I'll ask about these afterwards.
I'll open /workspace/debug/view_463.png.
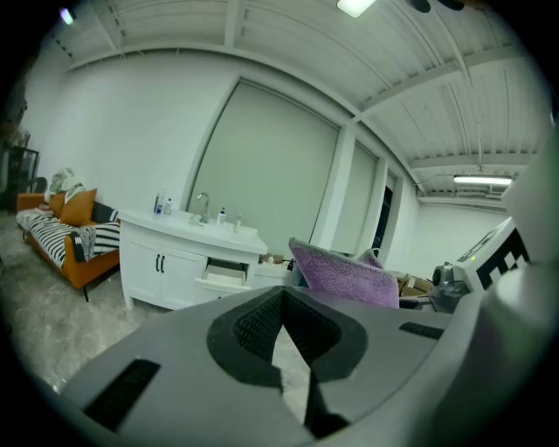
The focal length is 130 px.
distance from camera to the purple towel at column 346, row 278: 0.4 feet
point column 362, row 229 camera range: 6.8 feet
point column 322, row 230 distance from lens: 5.3 feet
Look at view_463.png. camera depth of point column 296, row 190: 5.2 feet
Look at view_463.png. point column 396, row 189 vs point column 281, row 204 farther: point column 396, row 189
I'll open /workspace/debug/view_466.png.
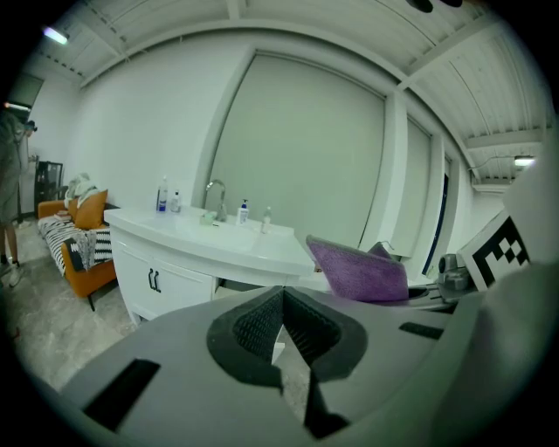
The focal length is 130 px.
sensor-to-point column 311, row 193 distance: 3.6 feet
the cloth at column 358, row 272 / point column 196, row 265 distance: 1.7 feet
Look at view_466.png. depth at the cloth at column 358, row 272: 0.4 feet
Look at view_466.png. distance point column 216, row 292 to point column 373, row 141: 5.7 feet
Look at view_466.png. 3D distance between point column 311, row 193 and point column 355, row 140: 2.3 feet
